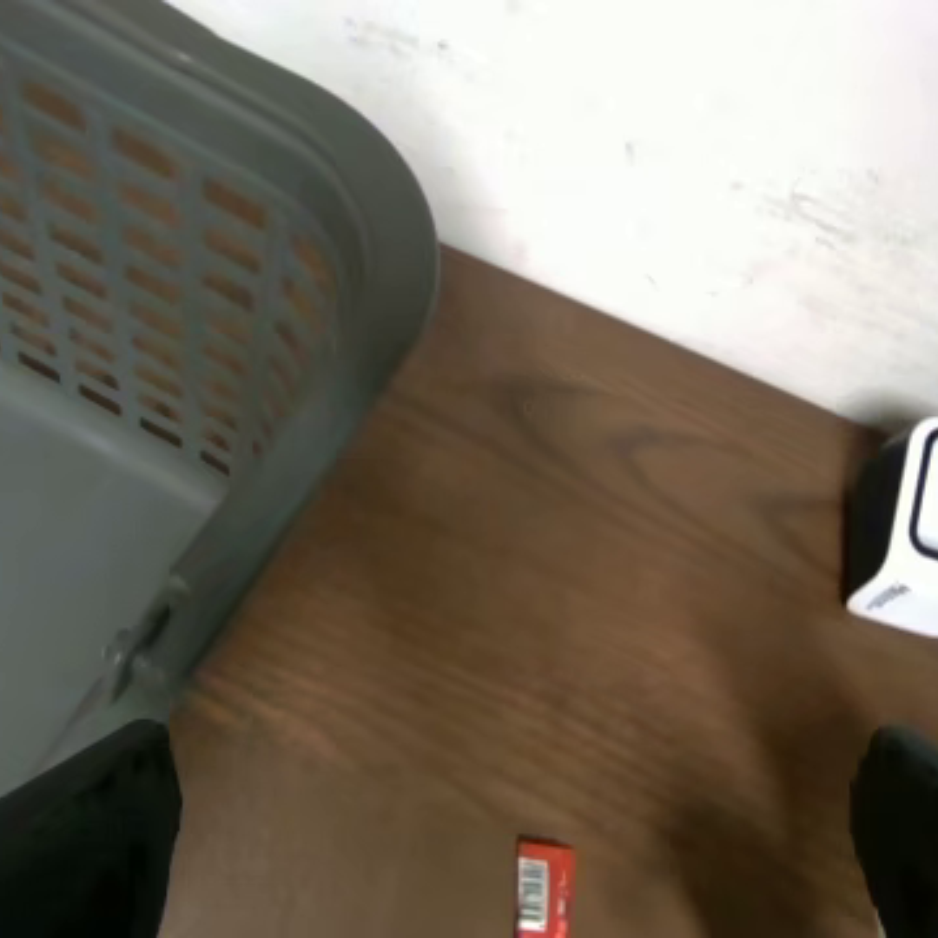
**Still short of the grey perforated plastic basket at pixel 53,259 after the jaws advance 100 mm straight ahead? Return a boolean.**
True

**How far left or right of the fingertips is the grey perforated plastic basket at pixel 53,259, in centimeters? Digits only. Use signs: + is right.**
-20.8

